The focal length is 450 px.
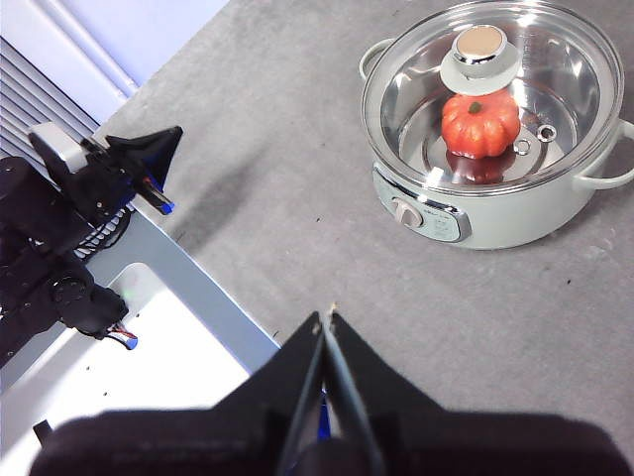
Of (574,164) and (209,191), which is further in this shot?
(209,191)

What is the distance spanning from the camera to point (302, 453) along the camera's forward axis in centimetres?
7.5

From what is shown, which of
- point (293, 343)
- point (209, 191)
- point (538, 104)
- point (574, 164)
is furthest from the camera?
point (209, 191)

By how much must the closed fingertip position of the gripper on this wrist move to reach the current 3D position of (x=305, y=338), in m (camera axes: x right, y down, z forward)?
(-0.005, -0.001, -0.025)

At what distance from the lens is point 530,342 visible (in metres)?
0.452

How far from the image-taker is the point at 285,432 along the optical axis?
7.1 cm

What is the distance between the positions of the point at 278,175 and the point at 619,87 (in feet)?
1.359

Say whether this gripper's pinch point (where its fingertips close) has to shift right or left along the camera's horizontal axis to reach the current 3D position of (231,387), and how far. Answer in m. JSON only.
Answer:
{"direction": "left", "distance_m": 0.111}

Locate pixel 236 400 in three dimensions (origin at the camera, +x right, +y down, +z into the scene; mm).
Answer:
(-16, 30, 82)

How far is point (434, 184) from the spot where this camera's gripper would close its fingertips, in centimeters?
30.3

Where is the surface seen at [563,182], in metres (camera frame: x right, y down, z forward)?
(0.205, -0.046, 0.387)

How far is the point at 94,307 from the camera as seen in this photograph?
56.3cm

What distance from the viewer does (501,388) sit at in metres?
0.442

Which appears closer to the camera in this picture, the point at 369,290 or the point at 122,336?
the point at 369,290

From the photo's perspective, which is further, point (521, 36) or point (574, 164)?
point (521, 36)

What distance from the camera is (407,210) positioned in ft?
1.493

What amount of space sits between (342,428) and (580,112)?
0.471 meters

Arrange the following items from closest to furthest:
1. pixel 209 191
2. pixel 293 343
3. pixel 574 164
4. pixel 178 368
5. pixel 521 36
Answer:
pixel 293 343 → pixel 574 164 → pixel 521 36 → pixel 178 368 → pixel 209 191

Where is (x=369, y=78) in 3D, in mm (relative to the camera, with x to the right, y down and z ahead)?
(49, -173, 491)

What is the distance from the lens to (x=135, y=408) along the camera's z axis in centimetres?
55.5

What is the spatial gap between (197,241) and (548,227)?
44.5 centimetres

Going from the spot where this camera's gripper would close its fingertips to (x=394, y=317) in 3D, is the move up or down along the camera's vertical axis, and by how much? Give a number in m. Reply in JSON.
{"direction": "down", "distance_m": 0.066}

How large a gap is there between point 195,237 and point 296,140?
20.5 centimetres

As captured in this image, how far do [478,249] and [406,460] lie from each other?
19.07 inches

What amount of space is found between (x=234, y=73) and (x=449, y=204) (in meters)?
0.513

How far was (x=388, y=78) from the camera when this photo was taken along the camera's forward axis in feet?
1.632

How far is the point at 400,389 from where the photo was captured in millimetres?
87
